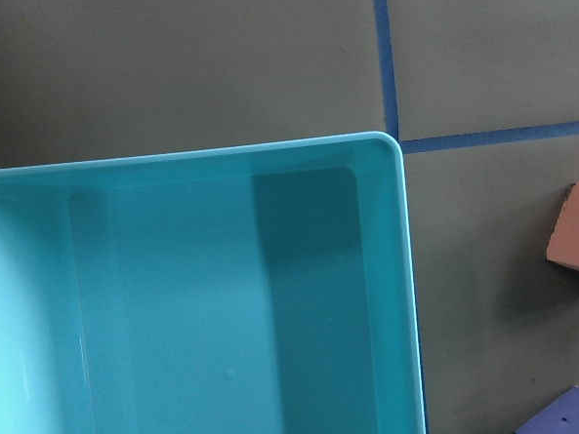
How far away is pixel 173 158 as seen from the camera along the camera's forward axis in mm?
244

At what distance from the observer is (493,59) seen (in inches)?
13.42

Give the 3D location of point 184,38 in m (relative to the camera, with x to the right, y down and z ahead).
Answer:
(-0.079, -0.134, 0.342)

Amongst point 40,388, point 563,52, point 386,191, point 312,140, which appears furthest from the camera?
point 563,52

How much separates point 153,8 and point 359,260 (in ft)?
0.81

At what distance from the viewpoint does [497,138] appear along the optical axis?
1.126ft

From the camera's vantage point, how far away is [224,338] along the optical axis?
349mm

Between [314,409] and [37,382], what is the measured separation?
202mm

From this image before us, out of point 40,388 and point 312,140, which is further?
point 40,388

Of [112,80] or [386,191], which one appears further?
[112,80]

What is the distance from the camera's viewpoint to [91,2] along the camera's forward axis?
1.119ft

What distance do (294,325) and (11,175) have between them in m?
0.21

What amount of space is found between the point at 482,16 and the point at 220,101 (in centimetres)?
20.6

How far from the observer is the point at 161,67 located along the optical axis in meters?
0.34

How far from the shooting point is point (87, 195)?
34.5 centimetres

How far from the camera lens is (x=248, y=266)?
1.138ft

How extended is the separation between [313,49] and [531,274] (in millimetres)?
238

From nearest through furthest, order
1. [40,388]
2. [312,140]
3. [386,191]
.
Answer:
[312,140]
[386,191]
[40,388]

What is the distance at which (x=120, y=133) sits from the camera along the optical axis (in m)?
0.34

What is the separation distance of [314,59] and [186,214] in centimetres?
15.2

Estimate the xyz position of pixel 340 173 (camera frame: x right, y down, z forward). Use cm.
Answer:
(3.8, -3.3, 34.3)

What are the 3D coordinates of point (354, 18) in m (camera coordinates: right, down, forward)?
(0.049, -0.149, 0.340)

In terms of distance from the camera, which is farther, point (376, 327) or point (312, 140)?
point (376, 327)
